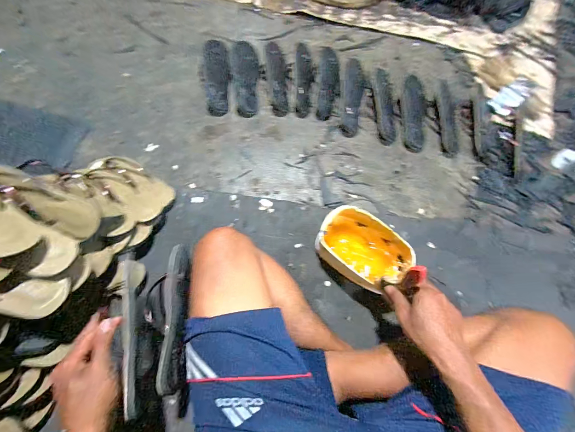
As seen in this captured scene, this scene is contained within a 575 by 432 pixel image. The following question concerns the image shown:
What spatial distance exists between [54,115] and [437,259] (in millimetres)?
1051

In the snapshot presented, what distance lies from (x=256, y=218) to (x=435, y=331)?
43.2cm

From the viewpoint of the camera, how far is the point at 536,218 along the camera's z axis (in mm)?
692

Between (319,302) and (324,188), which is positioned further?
(324,188)

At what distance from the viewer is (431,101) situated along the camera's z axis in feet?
2.618

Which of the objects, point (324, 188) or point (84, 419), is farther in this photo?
point (324, 188)

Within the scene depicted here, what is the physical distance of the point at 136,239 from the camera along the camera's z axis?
0.588 meters

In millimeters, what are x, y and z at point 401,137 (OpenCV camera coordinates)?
(319, -220, 772)

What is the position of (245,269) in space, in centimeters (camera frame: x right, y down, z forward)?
(-7.7, 9.9, 51.0)

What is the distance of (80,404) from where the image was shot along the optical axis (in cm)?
32.6

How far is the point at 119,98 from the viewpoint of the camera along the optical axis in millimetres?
807

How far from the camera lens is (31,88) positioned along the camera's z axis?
2.775ft

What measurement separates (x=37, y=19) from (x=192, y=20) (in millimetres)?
524

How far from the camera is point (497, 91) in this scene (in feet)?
2.597

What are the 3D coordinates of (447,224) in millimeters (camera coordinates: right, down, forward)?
(396, 20, 685)

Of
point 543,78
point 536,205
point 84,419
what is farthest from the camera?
point 543,78

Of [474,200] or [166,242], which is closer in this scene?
[166,242]

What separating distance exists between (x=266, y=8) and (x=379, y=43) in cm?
40.1

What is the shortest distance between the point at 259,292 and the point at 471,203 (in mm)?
595

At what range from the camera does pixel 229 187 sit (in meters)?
0.709

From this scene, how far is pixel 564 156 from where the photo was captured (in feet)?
2.450

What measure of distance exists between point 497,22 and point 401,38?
296 mm

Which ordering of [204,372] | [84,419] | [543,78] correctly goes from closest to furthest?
[84,419] → [204,372] → [543,78]
